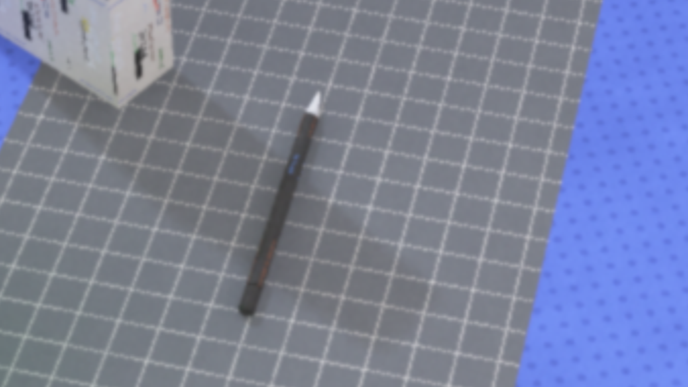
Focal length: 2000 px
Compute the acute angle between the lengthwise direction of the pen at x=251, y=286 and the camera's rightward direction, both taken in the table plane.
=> About 77°.
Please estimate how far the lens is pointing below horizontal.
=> About 47°.
